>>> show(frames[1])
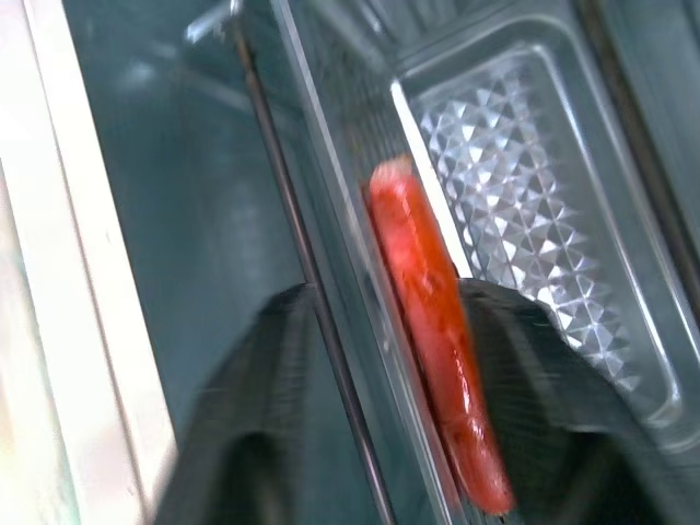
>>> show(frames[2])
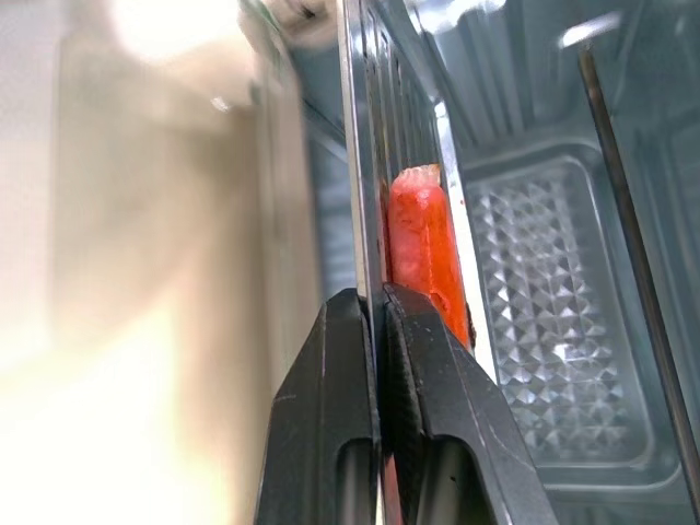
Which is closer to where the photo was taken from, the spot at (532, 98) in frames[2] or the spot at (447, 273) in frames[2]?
the spot at (447, 273) in frames[2]

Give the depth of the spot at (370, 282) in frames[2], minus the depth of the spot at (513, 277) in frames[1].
-19.7 cm

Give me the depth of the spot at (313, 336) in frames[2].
7.6 cm

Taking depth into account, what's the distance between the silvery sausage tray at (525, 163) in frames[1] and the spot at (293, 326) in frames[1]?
26.7 cm

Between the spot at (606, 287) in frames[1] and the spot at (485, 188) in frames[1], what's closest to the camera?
the spot at (606, 287) in frames[1]

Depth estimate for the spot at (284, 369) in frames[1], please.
6.8 cm

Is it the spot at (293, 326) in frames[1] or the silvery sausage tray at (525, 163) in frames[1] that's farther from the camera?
the silvery sausage tray at (525, 163) in frames[1]

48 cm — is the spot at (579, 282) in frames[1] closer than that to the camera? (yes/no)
yes

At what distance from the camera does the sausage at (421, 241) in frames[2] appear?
10.5 cm

